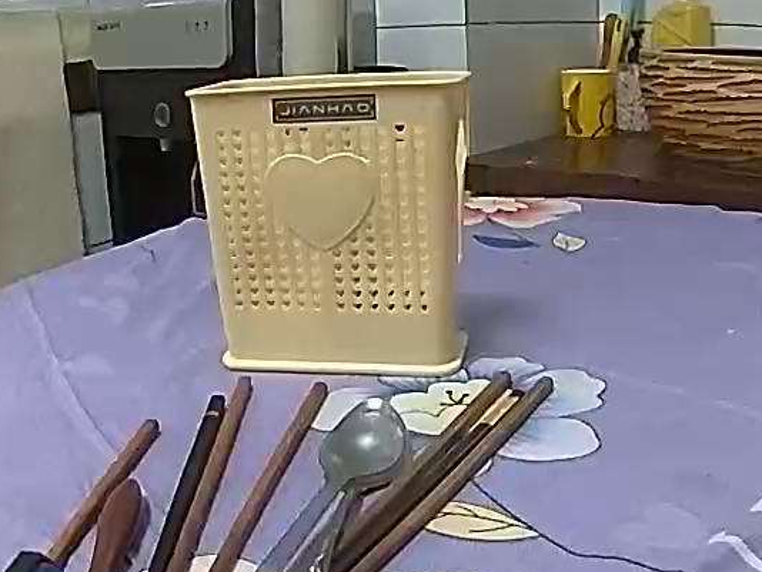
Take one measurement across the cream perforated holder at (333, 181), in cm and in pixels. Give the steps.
Physical size ≈ 13.2 cm
Edges: (211, 230), (459, 223)
Size in the image = √((459 - 211)² + (230 - 223)²) = 248 px
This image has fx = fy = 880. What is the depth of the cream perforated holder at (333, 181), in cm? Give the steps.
Distance from the camera = focal length · physical size / size in the image = 880 · 13.2 / 248 = 46.8 cm
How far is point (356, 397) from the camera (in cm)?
44.3
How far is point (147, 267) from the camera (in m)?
0.67
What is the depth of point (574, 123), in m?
1.35
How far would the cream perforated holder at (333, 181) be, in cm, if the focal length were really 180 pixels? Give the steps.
Distance from the camera = focal length · physical size / size in the image = 180 · 13.2 / 248 = 9.6 cm
